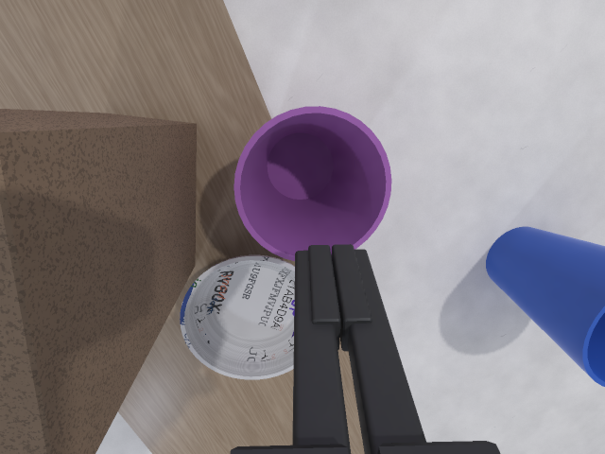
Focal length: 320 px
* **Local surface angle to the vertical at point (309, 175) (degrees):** 90°
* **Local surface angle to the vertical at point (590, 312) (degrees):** 7°
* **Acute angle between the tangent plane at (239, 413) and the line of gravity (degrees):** 90°
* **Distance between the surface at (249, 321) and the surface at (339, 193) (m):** 0.139 metres
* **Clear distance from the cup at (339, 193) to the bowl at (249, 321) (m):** 0.034 metres
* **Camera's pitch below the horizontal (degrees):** 71°
